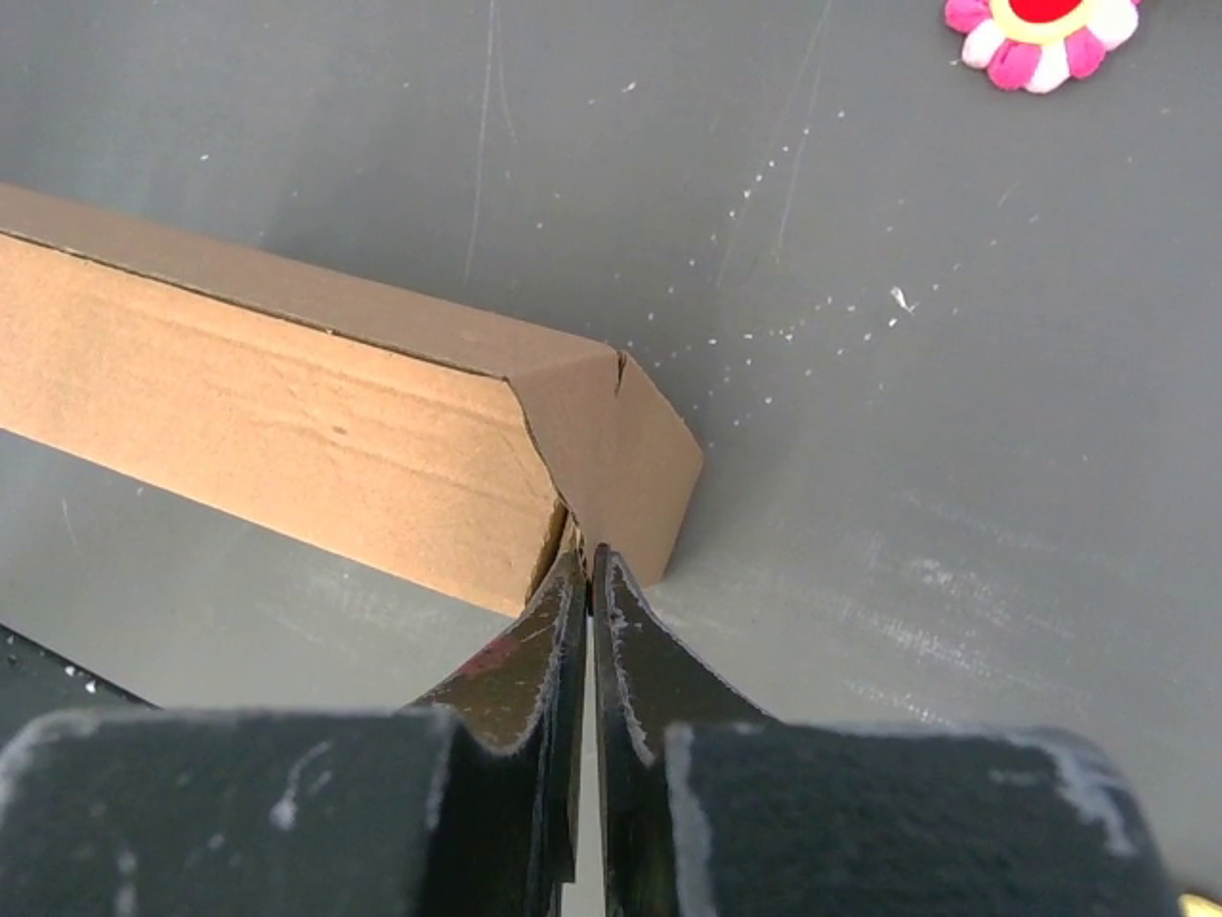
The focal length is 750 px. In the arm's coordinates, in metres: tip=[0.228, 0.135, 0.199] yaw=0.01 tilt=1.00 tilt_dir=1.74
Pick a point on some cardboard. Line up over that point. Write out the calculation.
Cardboard: at (426, 438)
Going straight down, the gripper lands at: (696, 556)
Offset right in the picture ≈ -0.036 m
Offset up in the picture ≈ 0.026 m
Picture right, in the arm's axes = (cos(yaw), sin(yaw)) = (cos(0.01), sin(0.01)) = (1.000, 0.010)
Picture up, in the arm's axes = (-sin(yaw), cos(yaw)) = (-0.010, 1.000)
Move = offset right * picture right + offset up * picture up = -0.036 * (1.000, 0.010) + 0.026 * (-0.010, 1.000) = (-0.036, 0.026) m
Target = tip + move = (0.228, 0.135) + (-0.036, 0.026) = (0.192, 0.161) m
Distance to move = sqrt((-0.036)^2 + 0.026^2) = 0.044 m
Already lined up (within 0.02 m)? 0.044 >= 0.02, so no
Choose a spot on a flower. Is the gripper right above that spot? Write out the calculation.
Flower: at (1033, 42)
Going straight down, the gripper lands at: (696, 556)
Offset right in the picture ≈ 0.140 m
Offset up in the picture ≈ 0.207 m
Picture right, in the arm's axes = (cos(yaw), sin(yaw)) = (cos(0.01), sin(0.01)) = (1.000, 0.010)
Picture up, in the arm's axes = (-sin(yaw), cos(yaw)) = (-0.010, 1.000)
Move = offset right * picture right + offset up * picture up = 0.140 * (1.000, 0.010) + 0.207 * (-0.010, 1.000) = (0.138, 0.208) m
Target = tip + move = (0.228, 0.135) + (0.138, 0.208) = (0.366, 0.343) m
Distance to move = sqrt(0.138^2 + 0.208^2) = 0.250 m
Lined up (within 0.02 m)? 0.250 >= 0.02, so no
